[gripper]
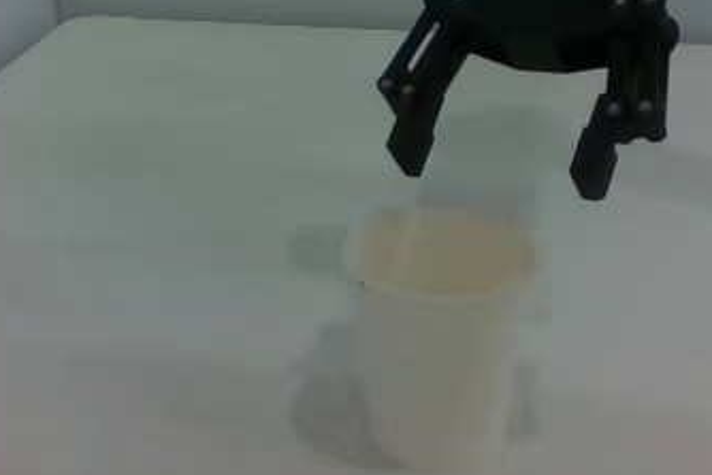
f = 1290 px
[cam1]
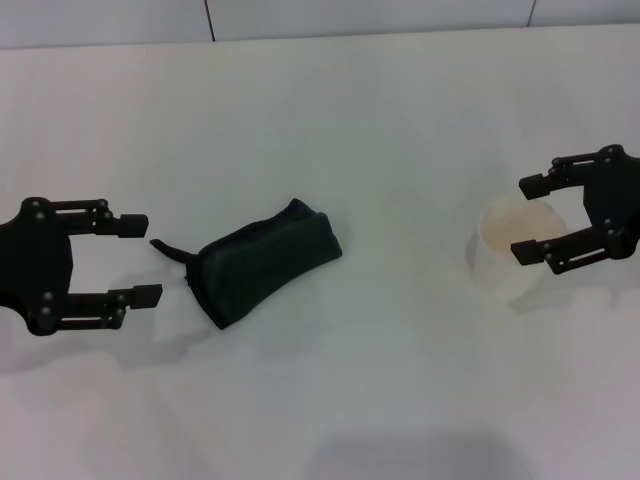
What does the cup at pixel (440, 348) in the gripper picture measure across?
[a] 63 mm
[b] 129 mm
[a] 63 mm
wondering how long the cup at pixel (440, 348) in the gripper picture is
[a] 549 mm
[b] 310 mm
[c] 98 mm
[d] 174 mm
[c] 98 mm
